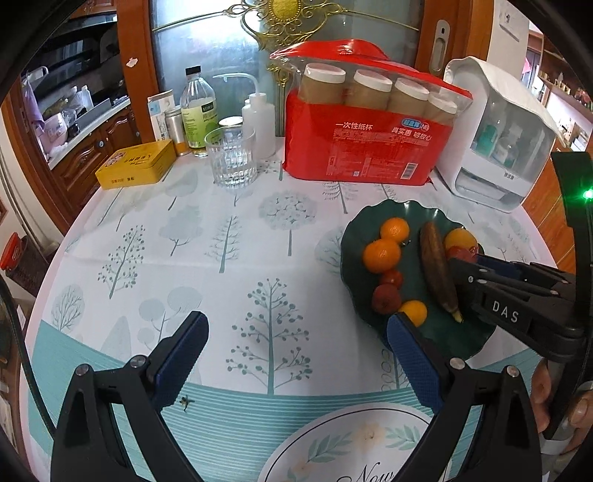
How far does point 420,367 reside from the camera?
0.073 m

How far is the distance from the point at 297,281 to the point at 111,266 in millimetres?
271

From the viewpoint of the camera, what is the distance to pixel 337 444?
15.2 cm

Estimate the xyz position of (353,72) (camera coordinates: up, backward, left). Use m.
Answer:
(0.241, -0.231, -0.079)

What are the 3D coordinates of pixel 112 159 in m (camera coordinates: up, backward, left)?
(0.211, -0.364, 0.419)

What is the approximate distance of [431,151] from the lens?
31.1 cm

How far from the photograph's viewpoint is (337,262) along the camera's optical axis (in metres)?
0.276

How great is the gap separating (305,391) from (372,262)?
150 millimetres

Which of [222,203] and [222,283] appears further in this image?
[222,203]

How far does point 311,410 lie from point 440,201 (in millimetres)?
402

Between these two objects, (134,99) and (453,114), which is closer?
(453,114)

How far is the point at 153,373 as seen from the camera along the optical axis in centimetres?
6.1

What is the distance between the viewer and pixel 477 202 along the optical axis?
38.0 cm

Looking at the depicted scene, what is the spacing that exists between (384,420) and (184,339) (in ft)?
0.660

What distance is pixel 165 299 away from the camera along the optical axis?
0.769 feet

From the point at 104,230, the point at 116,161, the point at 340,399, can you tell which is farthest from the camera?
the point at 116,161

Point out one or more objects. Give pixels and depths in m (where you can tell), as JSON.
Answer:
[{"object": "plate", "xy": [356, 230], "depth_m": 0.280}, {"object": "drinking glass", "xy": [232, 158]}, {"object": "yellow tin", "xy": [135, 167], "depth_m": 0.340}]

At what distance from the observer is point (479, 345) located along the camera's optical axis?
18.0 centimetres
